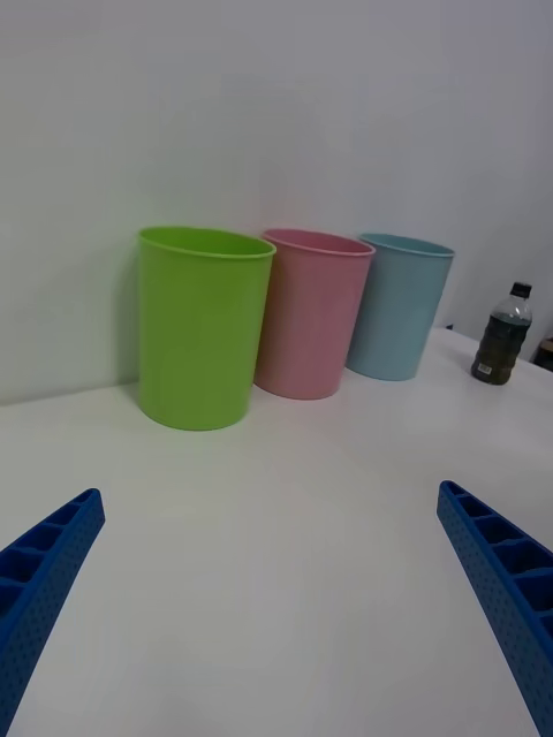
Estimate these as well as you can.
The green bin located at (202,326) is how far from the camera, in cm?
48.5 cm
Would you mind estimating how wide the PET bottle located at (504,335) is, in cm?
6.4 cm
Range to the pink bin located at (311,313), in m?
0.581 m
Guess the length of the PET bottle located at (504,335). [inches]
7.1 in
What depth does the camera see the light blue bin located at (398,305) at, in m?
0.680 m
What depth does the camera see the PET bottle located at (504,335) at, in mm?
751 mm
